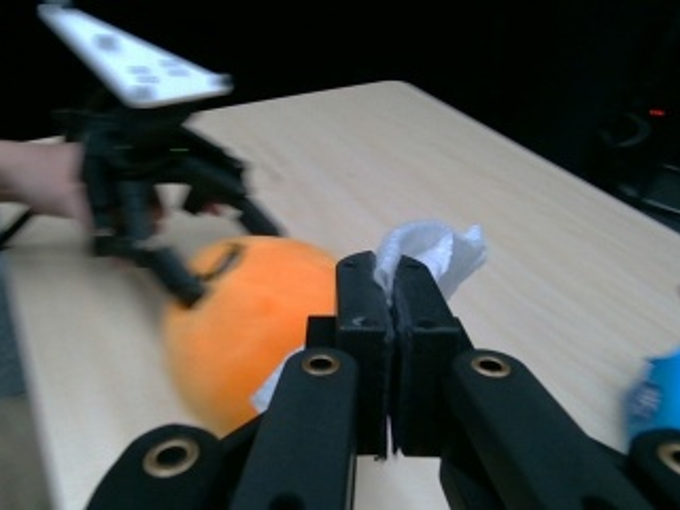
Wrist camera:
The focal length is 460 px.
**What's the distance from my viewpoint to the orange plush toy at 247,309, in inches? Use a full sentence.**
The depth of the orange plush toy at 247,309 is 9.4 in.

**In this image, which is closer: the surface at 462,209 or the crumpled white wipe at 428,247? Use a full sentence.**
Between the surface at 462,209 and the crumpled white wipe at 428,247, the one closer to the camera is the crumpled white wipe at 428,247.

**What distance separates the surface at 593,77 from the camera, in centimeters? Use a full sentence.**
From where the picture was taken, the surface at 593,77 is about 154.0 cm away.

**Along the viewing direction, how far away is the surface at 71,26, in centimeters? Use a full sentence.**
From the lens, the surface at 71,26 is about 23.5 cm away.

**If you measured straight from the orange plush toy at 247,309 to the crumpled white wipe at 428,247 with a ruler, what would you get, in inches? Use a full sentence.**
Measured in 3D, the distance from the orange plush toy at 247,309 to the crumpled white wipe at 428,247 is 5.6 in.

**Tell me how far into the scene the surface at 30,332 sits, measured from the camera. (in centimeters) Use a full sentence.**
In this image, the depth of the surface at 30,332 is roughly 32.1 cm.

